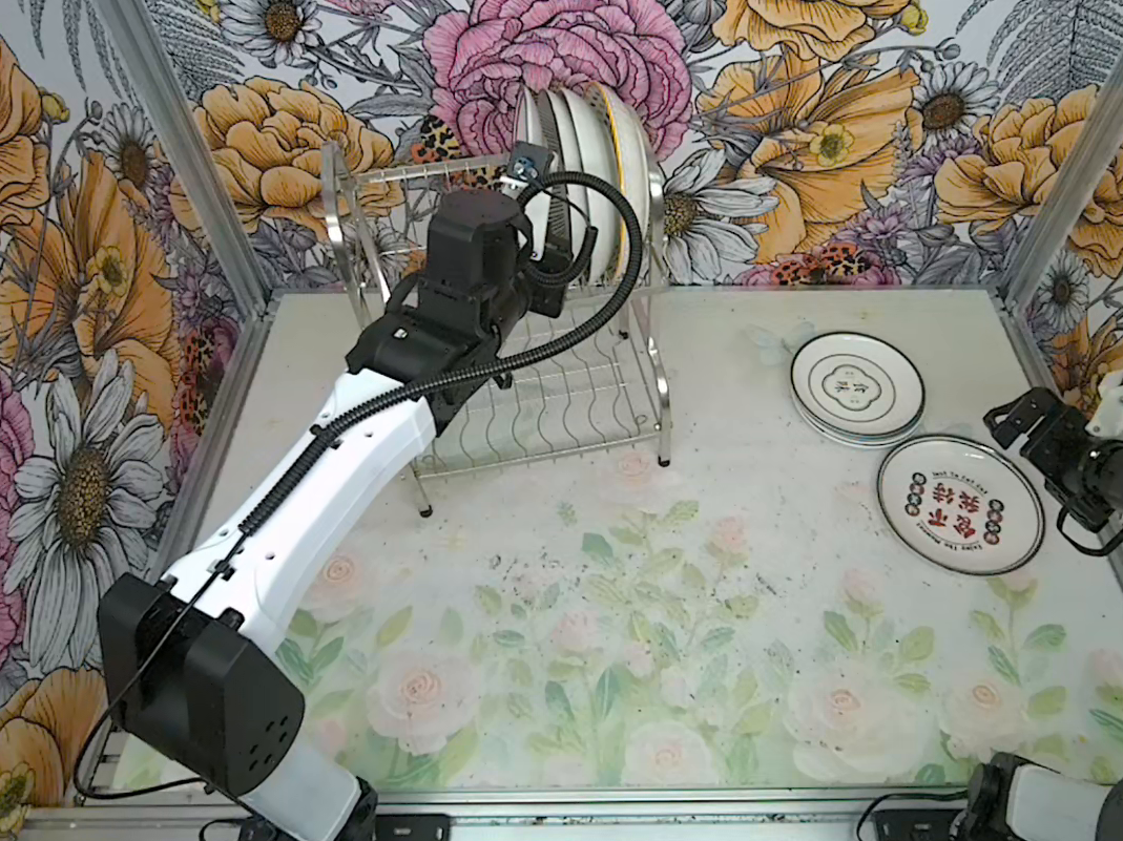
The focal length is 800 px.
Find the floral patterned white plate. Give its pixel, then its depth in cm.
(947, 496), 100.8 cm
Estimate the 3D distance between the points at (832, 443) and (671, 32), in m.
0.557
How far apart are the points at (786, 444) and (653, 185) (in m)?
0.445
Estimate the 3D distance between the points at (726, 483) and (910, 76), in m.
0.567
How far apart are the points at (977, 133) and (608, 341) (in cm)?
57.1
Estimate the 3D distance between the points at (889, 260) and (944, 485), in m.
0.393
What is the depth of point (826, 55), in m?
0.988
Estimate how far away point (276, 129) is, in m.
1.062
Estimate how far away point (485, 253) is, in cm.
56.9
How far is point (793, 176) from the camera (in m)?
1.130
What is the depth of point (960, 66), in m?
0.998
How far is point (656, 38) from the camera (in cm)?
96.9
